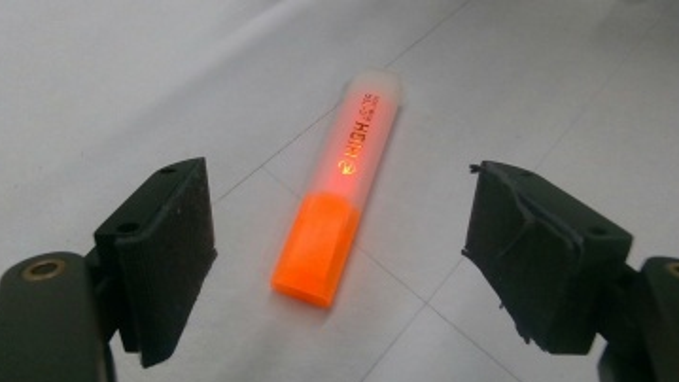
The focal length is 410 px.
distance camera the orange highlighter 5.9 inches
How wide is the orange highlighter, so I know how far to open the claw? 0.9 inches
